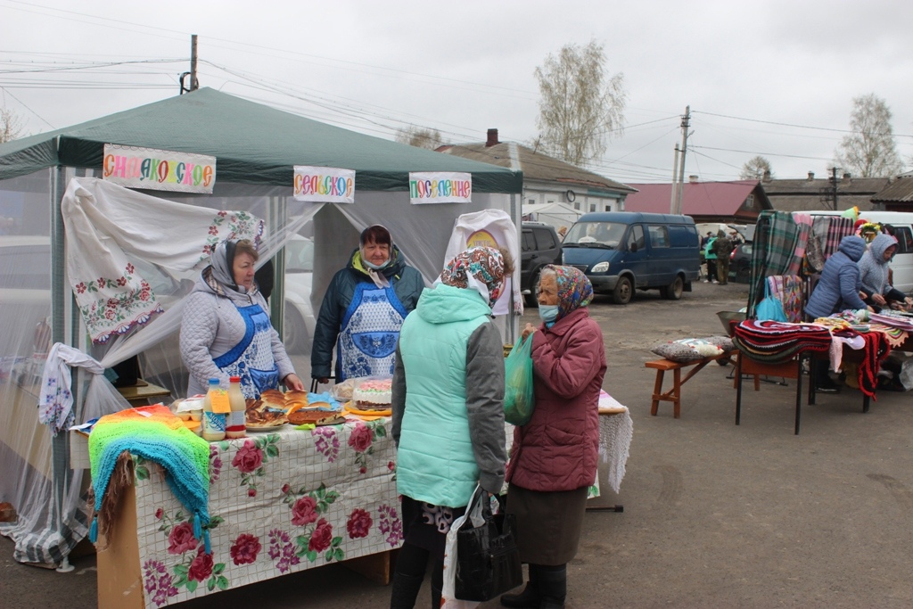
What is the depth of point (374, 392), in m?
4.254
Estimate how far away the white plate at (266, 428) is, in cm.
368.0
